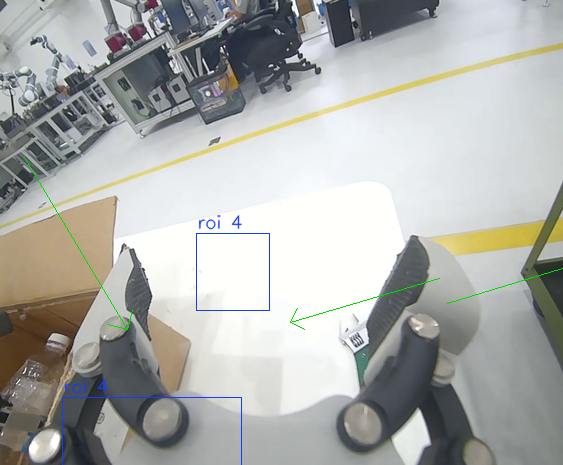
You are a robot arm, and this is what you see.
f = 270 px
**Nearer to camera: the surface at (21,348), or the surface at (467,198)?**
the surface at (21,348)

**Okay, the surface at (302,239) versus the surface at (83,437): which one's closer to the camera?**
the surface at (83,437)

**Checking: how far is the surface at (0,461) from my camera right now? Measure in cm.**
26.4cm

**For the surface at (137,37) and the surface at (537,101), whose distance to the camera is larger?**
the surface at (137,37)

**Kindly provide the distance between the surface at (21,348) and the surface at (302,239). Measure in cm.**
51.6cm

